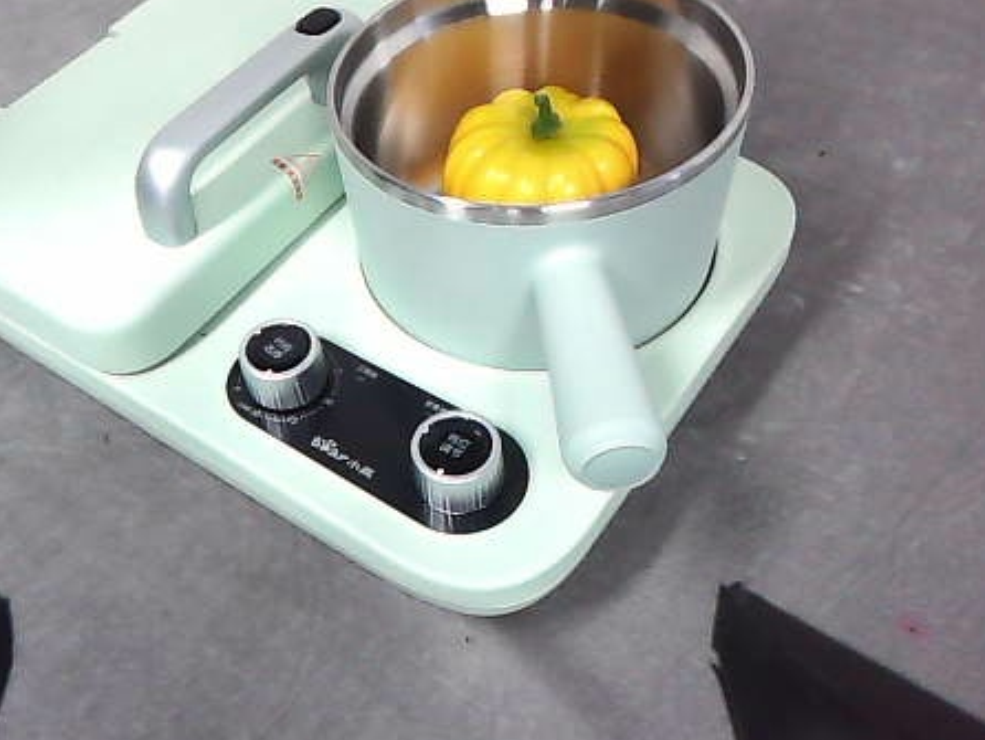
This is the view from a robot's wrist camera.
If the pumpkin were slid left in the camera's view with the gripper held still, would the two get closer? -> Yes.
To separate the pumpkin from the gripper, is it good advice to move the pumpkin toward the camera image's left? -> No.
